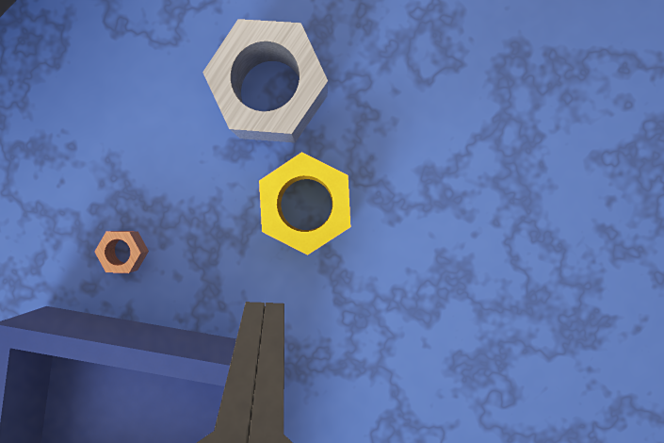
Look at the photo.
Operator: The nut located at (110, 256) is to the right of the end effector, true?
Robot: no
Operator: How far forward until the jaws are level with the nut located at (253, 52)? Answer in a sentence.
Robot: The approach depth from the fingertips to the nut located at (253, 52) is about 83 mm.
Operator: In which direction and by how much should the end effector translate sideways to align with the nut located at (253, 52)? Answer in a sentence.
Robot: The lateral shift required before the jaws line up with the nut located at (253, 52) is 10 mm left.
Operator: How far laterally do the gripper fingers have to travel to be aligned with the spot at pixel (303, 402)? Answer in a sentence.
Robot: The side offset from the fingertips to the spot at pixel (303, 402) works out to 11 mm right.
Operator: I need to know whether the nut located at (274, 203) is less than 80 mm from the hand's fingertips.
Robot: yes
